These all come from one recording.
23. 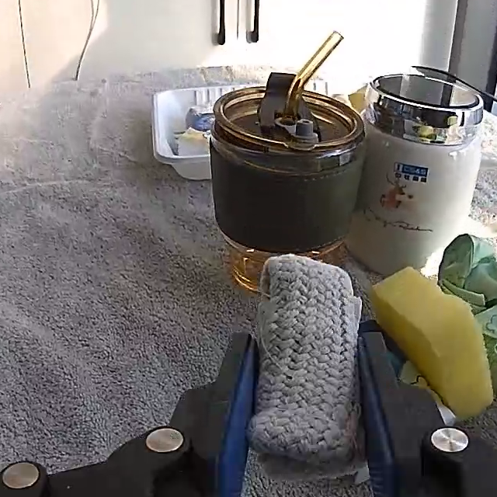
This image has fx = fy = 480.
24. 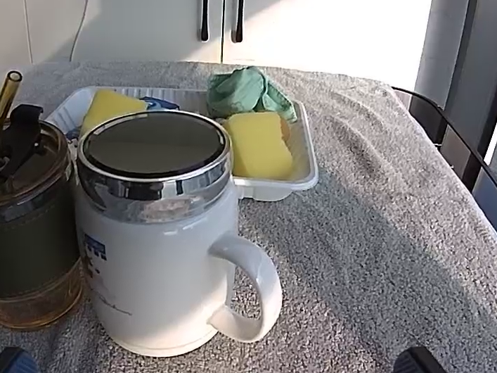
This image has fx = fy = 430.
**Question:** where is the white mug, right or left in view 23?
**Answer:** right

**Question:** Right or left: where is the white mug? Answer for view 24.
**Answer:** left

